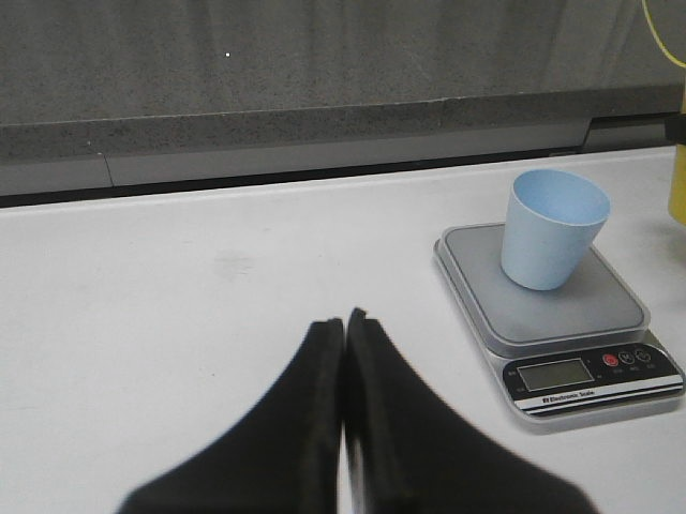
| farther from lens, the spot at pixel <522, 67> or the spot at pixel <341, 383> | spot at pixel <522, 67> |
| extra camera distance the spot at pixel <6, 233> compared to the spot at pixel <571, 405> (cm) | 15 |
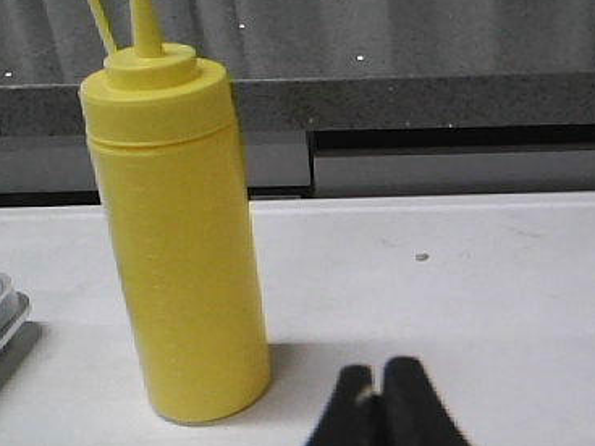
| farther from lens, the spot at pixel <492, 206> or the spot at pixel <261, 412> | spot at pixel <492, 206> |
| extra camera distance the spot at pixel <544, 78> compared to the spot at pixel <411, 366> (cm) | 42 |
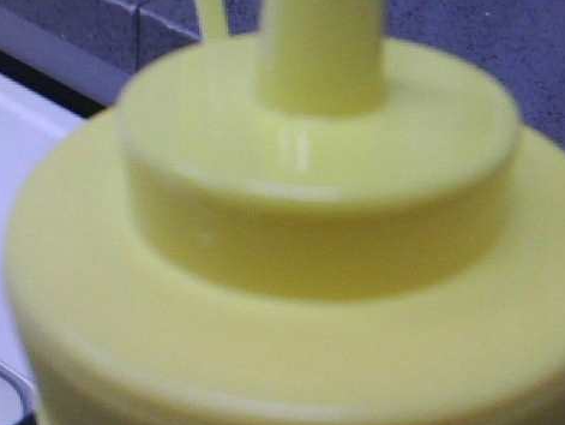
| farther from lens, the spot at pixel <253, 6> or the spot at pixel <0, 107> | spot at pixel <0, 107> |
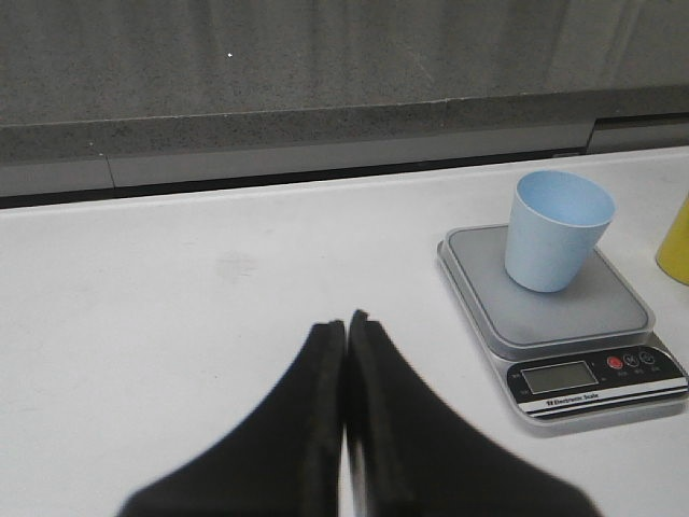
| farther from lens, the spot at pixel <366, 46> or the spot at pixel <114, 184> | spot at pixel <366, 46> |
